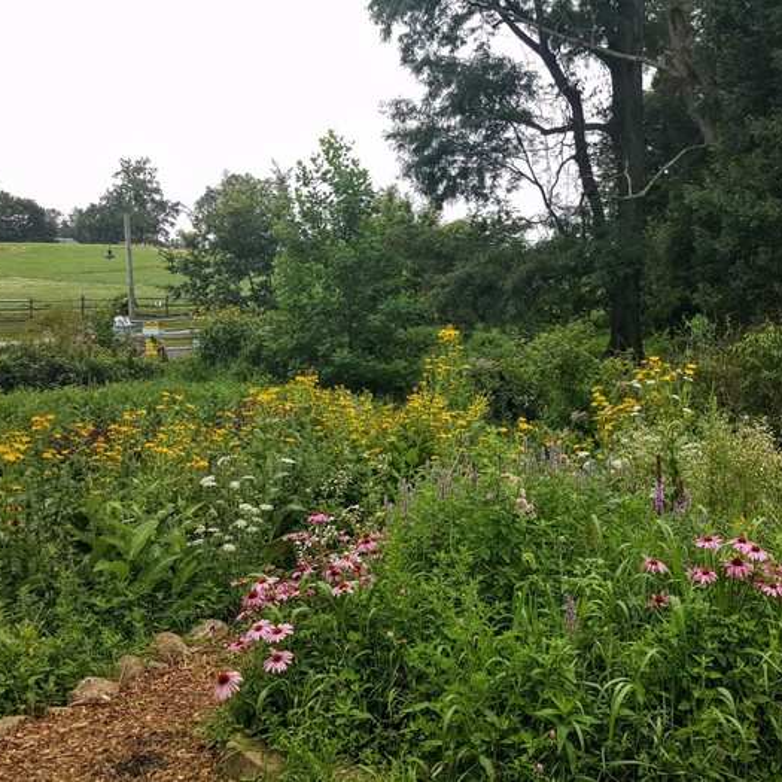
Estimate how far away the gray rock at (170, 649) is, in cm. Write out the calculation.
Edges: (152, 647), (188, 647)
Actual size: about 16.5 cm
Size in pixels = 188 - 152 = 36 px
Focal length: about 790 px
Distance = focal length * actual size / size in pixels = 790 * 16.5 / 36 = 362.1 cm
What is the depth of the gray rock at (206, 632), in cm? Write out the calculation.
Edges: (189, 634), (228, 627)
Actual size: about 19.5 cm
Size in pixels = sqrt((228 - 189)^2 + (634 - 627)^2) = 40 px
Distance = focal length * actual size / size in pixels = 790 * 19.5 / 40 = 385.1 cm
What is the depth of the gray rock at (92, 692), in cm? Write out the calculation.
Edges: (71, 692), (120, 688)
Actual size: about 20.1 cm
Size in pixels = sqrt((120 - 71)^2 + (692 - 688)^2) = 49 px
Distance = focal length * actual size / size in pixels = 790 * 20.1 / 49 = 324.1 cm
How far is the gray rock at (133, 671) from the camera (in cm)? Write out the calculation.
Edges: (130, 654), (130, 684)
Actual size: about 13.0 cm
Size in pixels = 684 - 654 = 30 px
Distance = focal length * actual size / size in pixels = 790 * 13.0 / 30 = 342.3 cm
